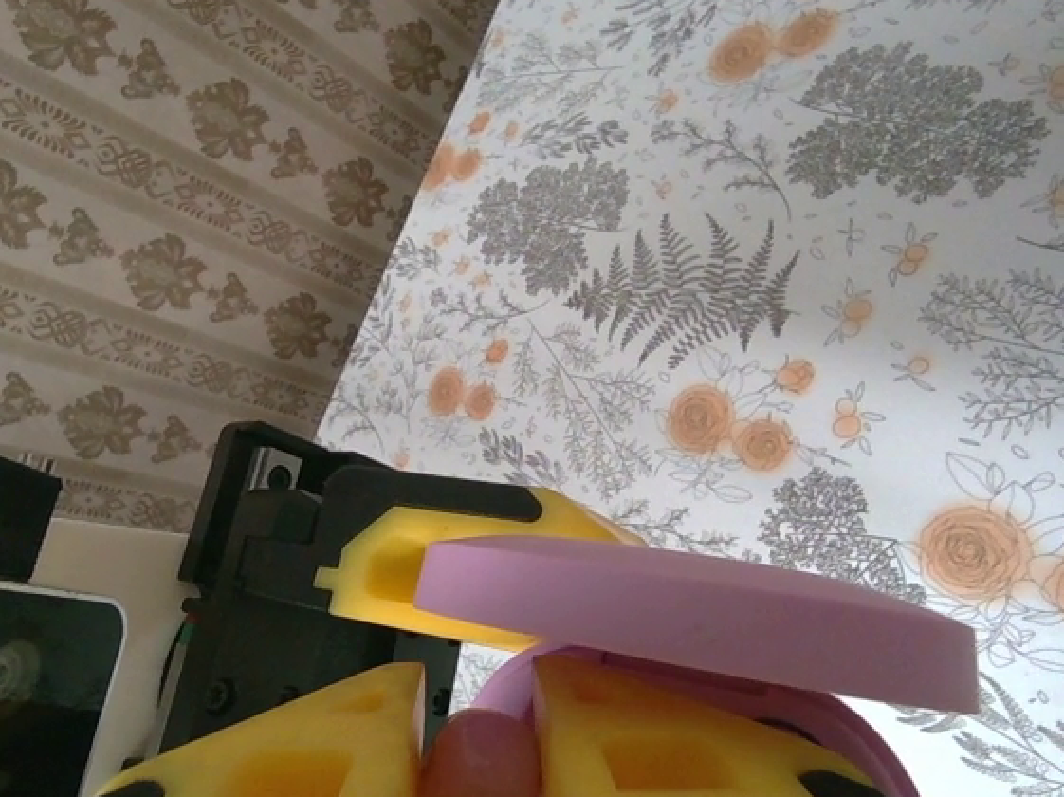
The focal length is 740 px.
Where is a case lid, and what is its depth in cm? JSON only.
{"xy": [700, 611], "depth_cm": 6.4}
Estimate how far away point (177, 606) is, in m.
0.142
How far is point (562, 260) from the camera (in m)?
0.529
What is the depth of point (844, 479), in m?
0.360
